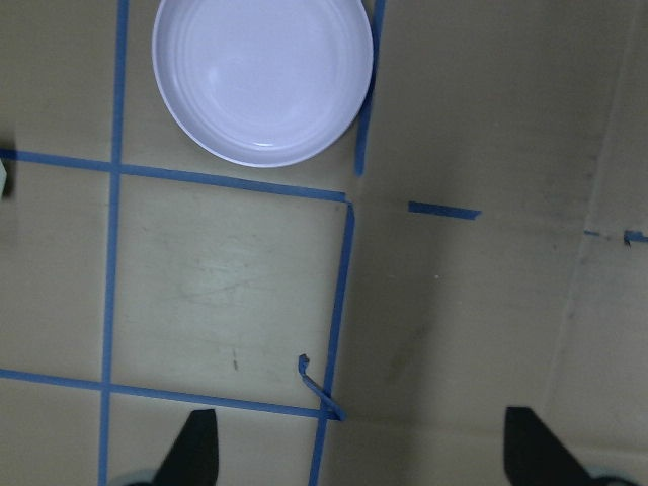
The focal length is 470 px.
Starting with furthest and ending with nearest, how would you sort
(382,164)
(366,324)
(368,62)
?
(366,324)
(382,164)
(368,62)

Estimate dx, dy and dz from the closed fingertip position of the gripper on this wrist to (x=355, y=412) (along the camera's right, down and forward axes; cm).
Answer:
(1.8, 13.0, 35.6)

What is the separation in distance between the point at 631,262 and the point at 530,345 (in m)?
0.133

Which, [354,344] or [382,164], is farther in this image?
[354,344]

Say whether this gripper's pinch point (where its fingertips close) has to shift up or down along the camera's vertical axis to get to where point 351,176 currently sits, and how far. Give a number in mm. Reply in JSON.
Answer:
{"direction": "up", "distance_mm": 124}

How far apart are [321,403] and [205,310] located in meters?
0.163

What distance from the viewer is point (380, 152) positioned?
1.514 feet

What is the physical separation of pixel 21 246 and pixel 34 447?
23.4cm

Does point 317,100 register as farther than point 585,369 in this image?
No

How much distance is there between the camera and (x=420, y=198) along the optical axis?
47.0cm

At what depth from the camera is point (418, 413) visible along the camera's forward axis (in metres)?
0.517

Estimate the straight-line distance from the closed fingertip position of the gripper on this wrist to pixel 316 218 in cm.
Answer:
32.7

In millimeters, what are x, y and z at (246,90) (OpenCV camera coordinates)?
(-78, -144, 446)

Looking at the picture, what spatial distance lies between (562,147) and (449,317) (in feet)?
0.669

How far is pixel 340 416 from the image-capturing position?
1.697 feet

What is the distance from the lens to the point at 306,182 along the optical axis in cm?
46.8

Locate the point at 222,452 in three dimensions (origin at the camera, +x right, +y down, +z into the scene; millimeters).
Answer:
(-120, 237, 529)

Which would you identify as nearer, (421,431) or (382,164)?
(382,164)

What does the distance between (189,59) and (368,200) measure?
8.52 inches

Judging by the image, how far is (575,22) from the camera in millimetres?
437

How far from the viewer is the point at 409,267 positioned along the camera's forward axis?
48.5 cm

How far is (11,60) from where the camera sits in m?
0.449

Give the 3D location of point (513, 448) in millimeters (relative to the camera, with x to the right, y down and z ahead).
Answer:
(55, 61, 139)

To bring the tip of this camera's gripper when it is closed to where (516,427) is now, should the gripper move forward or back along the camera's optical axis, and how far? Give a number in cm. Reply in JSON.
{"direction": "back", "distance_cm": 2.4}

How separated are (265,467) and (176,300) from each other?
218mm

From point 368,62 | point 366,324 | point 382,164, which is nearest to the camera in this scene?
point 368,62

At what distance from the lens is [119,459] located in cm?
53.2
